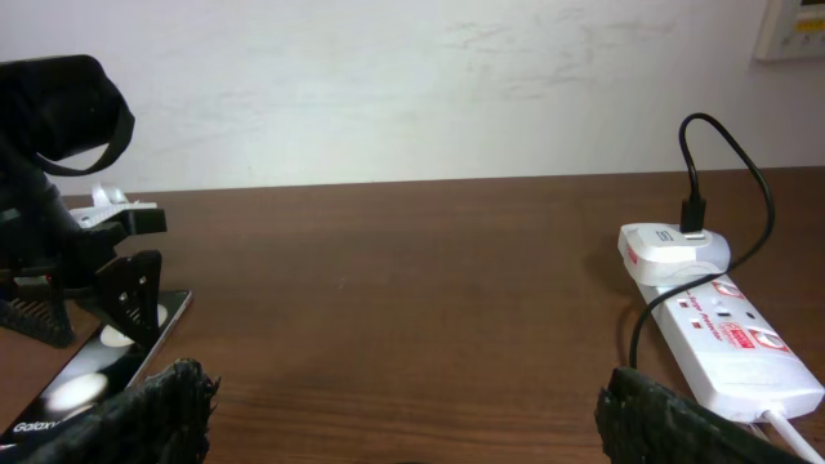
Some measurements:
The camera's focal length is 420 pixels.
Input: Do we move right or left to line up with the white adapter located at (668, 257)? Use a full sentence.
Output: The side of the gripper that the white adapter located at (668, 257) is on is the right.
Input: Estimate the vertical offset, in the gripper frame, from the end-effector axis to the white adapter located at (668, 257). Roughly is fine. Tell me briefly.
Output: It's 0.08 metres down.
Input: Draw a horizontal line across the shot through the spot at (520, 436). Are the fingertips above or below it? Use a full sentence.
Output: In the shot, the fingertips are above the spot at (520, 436).
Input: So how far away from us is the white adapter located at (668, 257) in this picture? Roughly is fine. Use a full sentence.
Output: From where the picture was taken, the white adapter located at (668, 257) is about 0.32 metres away.
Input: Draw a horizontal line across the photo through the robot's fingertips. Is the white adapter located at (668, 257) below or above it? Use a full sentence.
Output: In the photo, the white adapter located at (668, 257) is above the robot's fingertips.
